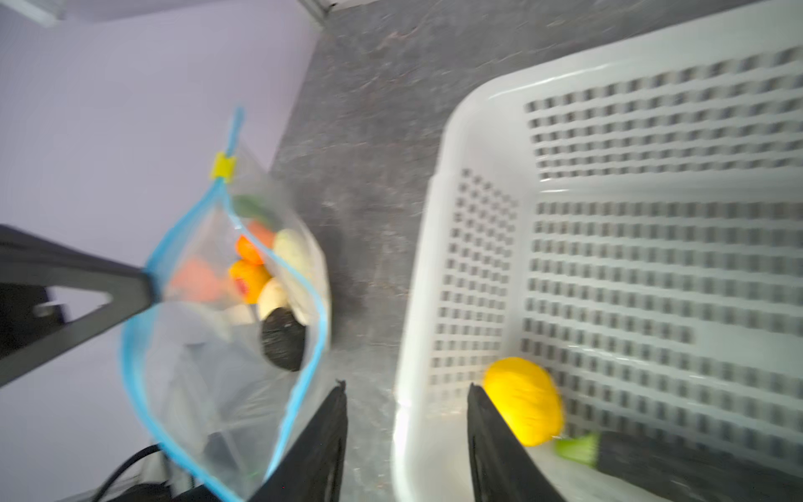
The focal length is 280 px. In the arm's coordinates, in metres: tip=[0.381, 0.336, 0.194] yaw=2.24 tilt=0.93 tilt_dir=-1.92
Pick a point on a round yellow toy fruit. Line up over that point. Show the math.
Round yellow toy fruit: at (520, 388)
Going straight down, the gripper lands at: (512, 362)
Gap right in the picture ≈ 0.006 m
Gap up in the picture ≈ -0.014 m
Picture right, in the arm's axes = (cos(yaw), sin(yaw)) = (cos(2.24), sin(2.24)) = (-0.620, 0.784)
Picture up, in the arm's axes = (-sin(yaw), cos(yaw)) = (-0.784, -0.620)
Move = gap right × picture right + gap up × picture up = 0.006 × (-0.620, 0.784) + (-0.014) × (-0.784, -0.620) = (0.007, 0.013) m
Goal = tip + move = (0.381, 0.336) + (0.007, 0.013) = (0.388, 0.349) m
Length of the move = √(0.007² + 0.013²) = 0.015 m
Lined up before moving (within 0.02 m)? 0.015 < 0.02, so yes
